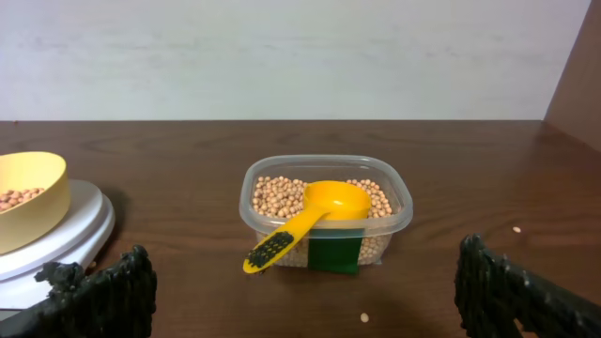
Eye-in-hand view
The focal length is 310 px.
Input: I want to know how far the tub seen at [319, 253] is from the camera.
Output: About 27.9 centimetres
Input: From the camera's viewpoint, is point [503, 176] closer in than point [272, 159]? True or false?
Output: False
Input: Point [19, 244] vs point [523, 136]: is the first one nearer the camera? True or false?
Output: True
